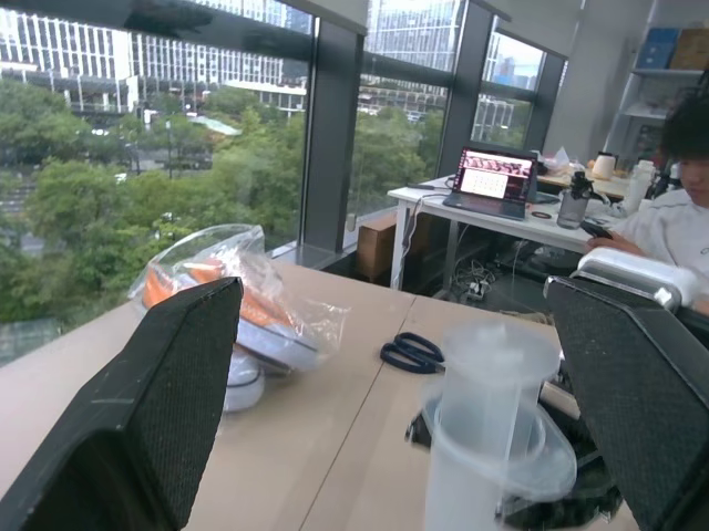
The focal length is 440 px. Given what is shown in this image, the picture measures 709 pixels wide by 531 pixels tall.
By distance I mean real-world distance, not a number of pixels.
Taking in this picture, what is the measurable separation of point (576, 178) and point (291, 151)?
0.918 m

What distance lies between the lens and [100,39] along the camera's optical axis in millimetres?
919

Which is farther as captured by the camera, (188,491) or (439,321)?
(439,321)

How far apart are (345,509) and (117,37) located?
1.050 m

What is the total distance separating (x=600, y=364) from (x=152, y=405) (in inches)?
3.05

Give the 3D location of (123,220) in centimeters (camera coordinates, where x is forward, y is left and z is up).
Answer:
(104.8, 55.3, 11.1)

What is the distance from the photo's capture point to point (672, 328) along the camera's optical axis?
7.0 centimetres

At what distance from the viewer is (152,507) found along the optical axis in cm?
6.3

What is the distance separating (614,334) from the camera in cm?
7.7

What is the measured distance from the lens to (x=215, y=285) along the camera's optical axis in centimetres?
9.2

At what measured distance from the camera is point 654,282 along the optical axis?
0.162m

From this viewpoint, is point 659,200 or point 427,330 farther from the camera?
point 659,200

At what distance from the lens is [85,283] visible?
1.005 m

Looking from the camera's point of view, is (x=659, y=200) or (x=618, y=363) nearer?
(x=618, y=363)

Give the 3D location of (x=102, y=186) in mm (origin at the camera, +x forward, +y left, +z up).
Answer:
(993, 573, 185)

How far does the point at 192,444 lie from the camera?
7.2 centimetres

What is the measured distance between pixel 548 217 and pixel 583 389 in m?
1.514

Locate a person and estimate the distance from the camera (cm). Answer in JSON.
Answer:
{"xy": [676, 210], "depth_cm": 100.0}
